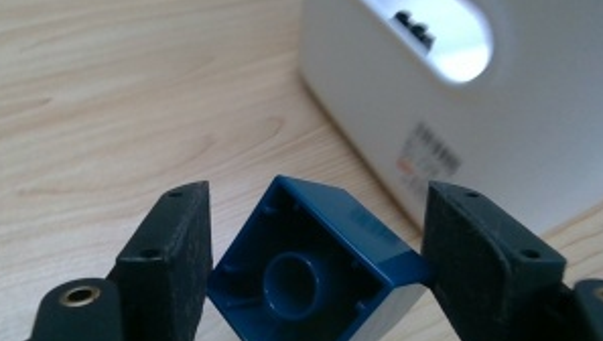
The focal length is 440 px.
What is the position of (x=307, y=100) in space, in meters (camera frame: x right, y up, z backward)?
(0.003, 0.042, -0.267)

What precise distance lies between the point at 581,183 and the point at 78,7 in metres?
0.30

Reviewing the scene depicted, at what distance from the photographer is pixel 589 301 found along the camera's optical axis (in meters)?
0.07

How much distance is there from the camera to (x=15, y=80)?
0.800ft

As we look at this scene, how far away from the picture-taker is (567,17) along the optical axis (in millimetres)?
117

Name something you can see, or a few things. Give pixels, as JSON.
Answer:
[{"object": "dark blue brick", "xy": [315, 287]}]

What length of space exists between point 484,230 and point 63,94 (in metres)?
0.24

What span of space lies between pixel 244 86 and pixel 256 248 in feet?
0.63

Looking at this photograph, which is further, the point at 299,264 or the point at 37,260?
the point at 37,260

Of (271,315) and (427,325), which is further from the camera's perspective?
(427,325)

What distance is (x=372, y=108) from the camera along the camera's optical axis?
206mm

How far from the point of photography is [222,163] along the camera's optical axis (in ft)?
0.76

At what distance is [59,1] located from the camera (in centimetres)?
29.0

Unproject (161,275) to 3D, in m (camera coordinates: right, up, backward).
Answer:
(-0.022, -0.016, -0.067)

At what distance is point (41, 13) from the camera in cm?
28.0

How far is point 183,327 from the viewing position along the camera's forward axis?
7.5cm

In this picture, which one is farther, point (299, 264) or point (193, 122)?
point (193, 122)

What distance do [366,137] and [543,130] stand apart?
0.298 feet
